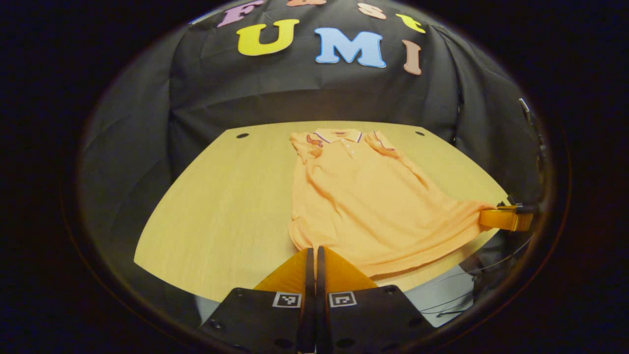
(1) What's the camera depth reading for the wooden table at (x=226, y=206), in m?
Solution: 0.287 m
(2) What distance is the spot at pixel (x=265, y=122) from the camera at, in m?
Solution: 0.764 m
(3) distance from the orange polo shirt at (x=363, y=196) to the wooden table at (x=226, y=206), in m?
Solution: 0.285 m
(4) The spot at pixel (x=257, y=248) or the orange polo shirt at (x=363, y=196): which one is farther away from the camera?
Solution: the orange polo shirt at (x=363, y=196)
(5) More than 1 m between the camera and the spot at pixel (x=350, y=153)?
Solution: no
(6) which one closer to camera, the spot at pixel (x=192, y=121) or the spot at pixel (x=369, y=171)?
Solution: the spot at pixel (x=369, y=171)
